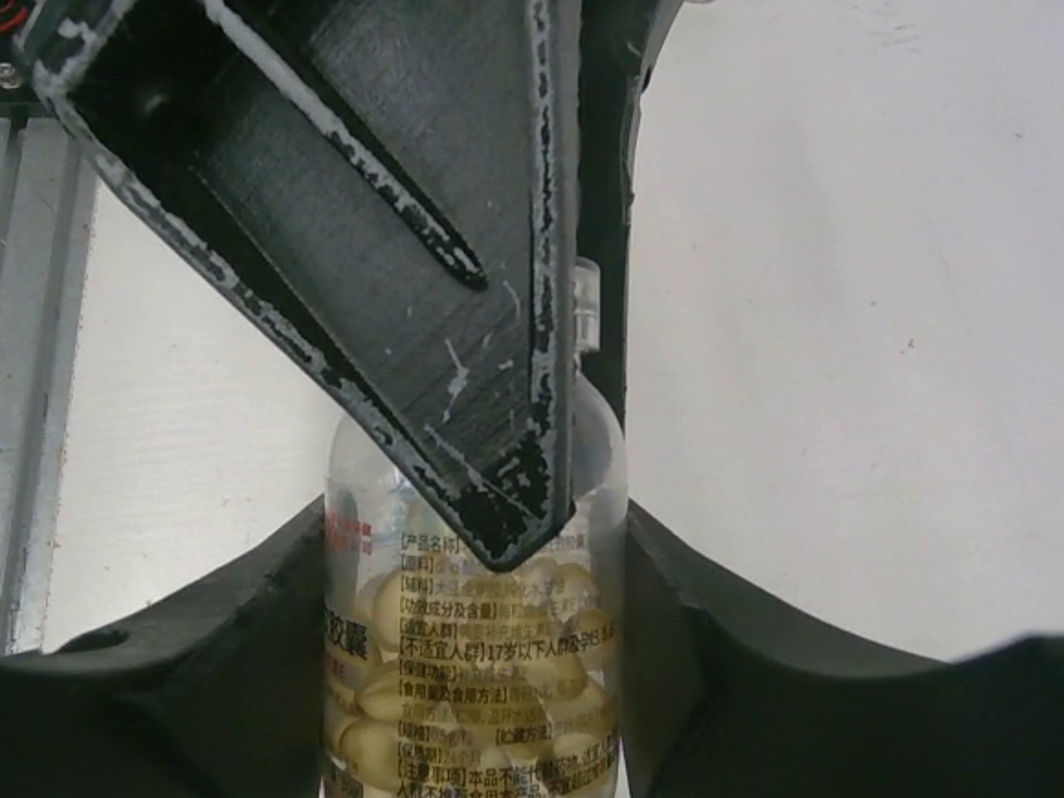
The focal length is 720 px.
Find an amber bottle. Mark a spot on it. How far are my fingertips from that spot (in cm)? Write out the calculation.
Where the fingertips would meet: pixel (476, 508), depth ≈ 14.9 cm
Amber bottle: pixel (472, 712), depth ≈ 10.0 cm
Forward = object depth − fingertip depth = 10.0 − 14.9 = -4.9 cm
Right of the fingertips ≈ 0.0 cm
Down from the fingertips ≈ 2.3 cm
Distance = √(forward² + right² + down²) = √((-4.9)² + 0.0² + 2.3²) = 5.4 cm
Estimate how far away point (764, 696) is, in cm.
6.3
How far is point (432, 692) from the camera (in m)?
0.10
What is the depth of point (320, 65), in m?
0.09
